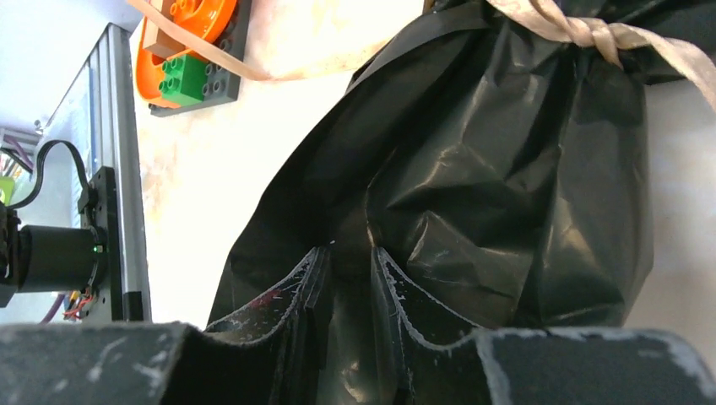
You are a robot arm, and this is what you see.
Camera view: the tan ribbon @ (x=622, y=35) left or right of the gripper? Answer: right
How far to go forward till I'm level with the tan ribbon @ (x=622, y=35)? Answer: 3.3 cm
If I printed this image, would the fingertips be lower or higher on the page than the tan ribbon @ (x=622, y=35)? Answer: lower
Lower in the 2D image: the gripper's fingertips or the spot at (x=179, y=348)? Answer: the spot at (x=179, y=348)
